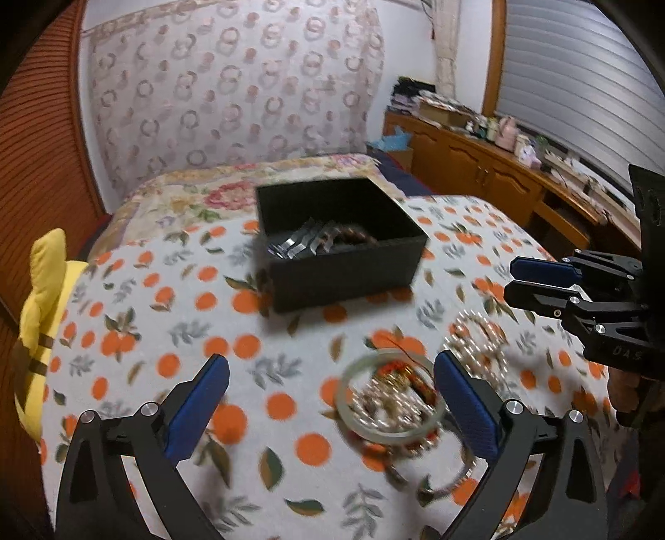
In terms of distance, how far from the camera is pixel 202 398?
0.268 ft

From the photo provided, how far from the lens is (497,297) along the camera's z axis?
0.232 metres

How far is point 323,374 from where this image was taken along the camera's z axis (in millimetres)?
168

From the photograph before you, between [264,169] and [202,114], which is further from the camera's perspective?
[202,114]

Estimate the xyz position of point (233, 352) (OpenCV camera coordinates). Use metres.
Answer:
(-0.072, 0.051, 0.174)

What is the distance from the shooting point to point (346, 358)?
0.178m

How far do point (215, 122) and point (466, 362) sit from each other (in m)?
2.021

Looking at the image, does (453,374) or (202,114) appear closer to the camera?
(453,374)

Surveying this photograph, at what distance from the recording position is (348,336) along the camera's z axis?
0.192 meters

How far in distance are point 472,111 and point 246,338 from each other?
6.488 ft

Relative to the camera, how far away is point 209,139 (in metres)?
1.523

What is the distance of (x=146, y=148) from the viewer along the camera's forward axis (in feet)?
4.355

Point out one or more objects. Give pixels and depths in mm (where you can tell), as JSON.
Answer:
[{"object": "orange-print blanket", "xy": [175, 332], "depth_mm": 178}, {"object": "brown bead bracelet", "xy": [353, 233]}]

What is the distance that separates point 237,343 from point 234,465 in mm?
91

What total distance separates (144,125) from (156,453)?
2116 millimetres

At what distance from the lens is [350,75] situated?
59.45 inches

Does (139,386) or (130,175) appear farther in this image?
(130,175)

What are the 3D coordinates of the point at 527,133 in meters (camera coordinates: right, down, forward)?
(1.345, -1.038, 1.150)
